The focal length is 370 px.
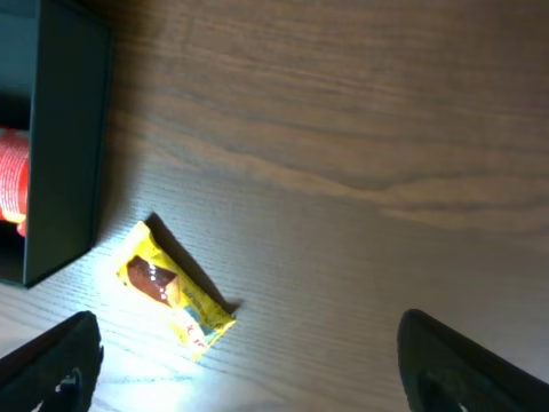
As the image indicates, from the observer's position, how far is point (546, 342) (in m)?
0.300

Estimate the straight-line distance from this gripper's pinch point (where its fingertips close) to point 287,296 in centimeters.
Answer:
21.3

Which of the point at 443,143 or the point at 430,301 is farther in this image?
the point at 430,301

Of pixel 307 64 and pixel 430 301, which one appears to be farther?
pixel 430 301

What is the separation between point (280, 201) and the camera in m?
0.288

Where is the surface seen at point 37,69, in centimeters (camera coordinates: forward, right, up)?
(19.6, -13.3, 7.7)

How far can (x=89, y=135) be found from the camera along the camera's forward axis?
0.861ft

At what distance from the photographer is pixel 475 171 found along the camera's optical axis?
0.910 feet

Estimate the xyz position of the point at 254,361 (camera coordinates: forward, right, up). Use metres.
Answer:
(0.316, -0.018, -0.132)

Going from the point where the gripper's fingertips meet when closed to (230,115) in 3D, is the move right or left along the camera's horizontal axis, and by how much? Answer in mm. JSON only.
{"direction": "left", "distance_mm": 25}

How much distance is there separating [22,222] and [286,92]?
0.200 metres

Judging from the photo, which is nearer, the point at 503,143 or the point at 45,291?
the point at 503,143

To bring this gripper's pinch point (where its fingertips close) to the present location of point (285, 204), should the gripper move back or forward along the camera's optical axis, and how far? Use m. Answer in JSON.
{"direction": "forward", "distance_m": 0.194}

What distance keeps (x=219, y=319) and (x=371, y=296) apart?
12.1 centimetres

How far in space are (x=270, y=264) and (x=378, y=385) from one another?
135 millimetres

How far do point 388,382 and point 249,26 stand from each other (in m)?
0.299

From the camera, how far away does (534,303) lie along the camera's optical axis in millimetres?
294

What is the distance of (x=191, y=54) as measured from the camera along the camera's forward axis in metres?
0.269

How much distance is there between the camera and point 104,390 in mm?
330

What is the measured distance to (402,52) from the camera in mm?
263

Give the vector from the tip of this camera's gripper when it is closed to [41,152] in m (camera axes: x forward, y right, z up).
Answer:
(0.120, -0.134, 0.067)

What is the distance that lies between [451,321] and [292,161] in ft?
0.576

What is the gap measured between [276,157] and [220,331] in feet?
0.464

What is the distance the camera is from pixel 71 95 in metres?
0.231

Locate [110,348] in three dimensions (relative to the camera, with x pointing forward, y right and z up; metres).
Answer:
(0.321, -0.147, -0.128)
